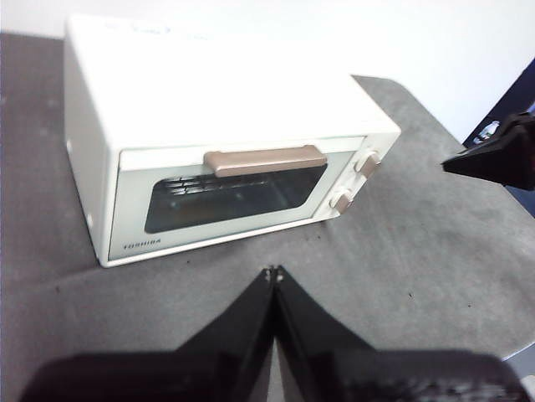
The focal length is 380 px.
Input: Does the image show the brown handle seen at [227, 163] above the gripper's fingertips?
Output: yes
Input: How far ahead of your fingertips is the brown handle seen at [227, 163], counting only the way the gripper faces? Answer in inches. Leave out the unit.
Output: 9
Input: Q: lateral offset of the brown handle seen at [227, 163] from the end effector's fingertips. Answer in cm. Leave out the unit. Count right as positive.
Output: -4
